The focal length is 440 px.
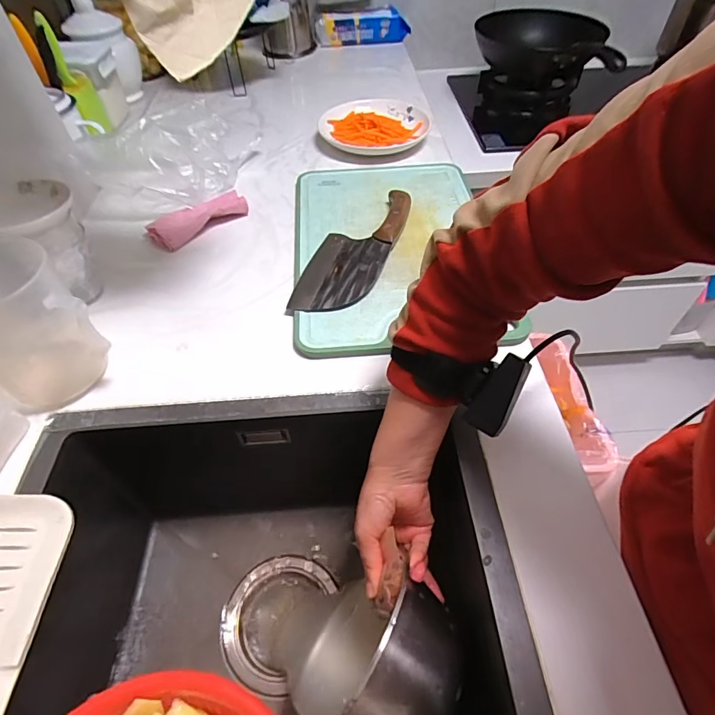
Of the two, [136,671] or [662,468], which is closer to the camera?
[662,468]

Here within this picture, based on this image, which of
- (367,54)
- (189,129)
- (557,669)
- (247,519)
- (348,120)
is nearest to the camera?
(557,669)

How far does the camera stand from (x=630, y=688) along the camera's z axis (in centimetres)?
30.4

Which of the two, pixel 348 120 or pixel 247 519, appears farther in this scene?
pixel 348 120

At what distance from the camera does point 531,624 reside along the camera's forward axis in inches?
12.94

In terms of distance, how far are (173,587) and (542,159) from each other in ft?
1.955

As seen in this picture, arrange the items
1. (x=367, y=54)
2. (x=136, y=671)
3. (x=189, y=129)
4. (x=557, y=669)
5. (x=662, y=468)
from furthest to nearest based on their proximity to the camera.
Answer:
(x=367, y=54) > (x=189, y=129) > (x=136, y=671) > (x=662, y=468) > (x=557, y=669)

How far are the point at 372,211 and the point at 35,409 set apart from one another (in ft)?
1.667

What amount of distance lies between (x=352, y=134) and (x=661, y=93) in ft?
2.461

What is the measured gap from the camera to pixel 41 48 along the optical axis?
66.9 centimetres

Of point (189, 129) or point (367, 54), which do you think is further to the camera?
point (367, 54)

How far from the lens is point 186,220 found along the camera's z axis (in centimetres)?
64.7

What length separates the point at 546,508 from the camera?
0.376 meters

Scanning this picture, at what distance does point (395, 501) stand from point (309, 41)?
1562 mm

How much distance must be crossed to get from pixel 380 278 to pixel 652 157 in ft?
1.247

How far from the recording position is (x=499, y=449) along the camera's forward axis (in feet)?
1.308

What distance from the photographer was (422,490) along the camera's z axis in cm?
41.2

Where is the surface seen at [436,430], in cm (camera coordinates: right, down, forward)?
(7.0, 6.6, 39.6)

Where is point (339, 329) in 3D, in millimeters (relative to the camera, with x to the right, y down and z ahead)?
(-21, -33, 516)

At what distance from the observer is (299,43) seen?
4.472ft

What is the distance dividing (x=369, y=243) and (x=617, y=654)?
0.500m

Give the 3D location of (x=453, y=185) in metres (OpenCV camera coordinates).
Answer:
(0.160, -0.287, 0.735)

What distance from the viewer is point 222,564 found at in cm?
56.7
